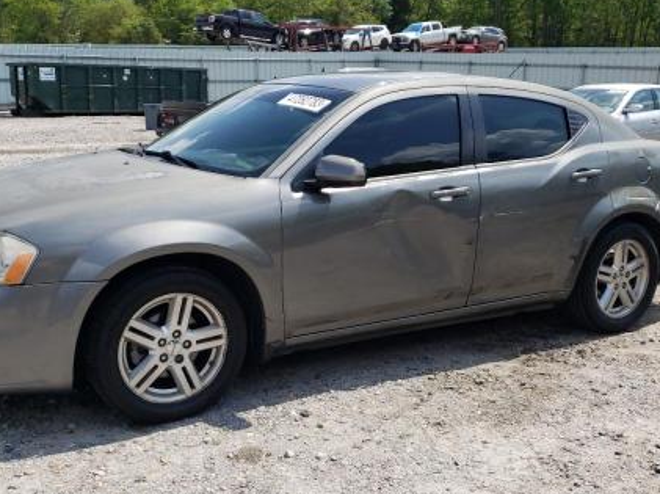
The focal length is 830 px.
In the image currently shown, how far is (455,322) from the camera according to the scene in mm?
4873

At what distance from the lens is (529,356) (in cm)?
506

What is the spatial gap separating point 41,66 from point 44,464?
23.5 meters

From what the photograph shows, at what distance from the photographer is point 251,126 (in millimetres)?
4611

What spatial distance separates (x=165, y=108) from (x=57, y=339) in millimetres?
11054

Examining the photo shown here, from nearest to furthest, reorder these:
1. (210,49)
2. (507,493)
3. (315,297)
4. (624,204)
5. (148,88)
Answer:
(507,493) < (315,297) < (624,204) < (148,88) < (210,49)

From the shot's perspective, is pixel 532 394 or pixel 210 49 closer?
pixel 532 394

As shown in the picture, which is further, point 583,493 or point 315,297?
point 315,297

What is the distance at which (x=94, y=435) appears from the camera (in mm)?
3751

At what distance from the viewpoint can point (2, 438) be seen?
12.1ft

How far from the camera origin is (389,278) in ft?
14.6

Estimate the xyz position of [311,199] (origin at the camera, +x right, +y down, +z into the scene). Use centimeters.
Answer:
(-9, -23, 416)

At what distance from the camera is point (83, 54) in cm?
3256

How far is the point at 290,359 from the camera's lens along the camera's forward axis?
4.86 metres

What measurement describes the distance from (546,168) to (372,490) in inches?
97.3

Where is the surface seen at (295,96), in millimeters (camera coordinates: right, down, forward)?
(-195, -848, 4718)

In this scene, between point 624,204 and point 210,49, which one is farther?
point 210,49

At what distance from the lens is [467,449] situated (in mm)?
3770

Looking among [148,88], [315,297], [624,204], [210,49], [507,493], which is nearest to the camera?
[507,493]

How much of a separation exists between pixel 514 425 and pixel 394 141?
63.9 inches

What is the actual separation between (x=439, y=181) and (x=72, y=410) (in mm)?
2262

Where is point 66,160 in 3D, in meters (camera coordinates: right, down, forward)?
(-1.51, -0.49, 4.76)

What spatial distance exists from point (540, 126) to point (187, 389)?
2718 millimetres
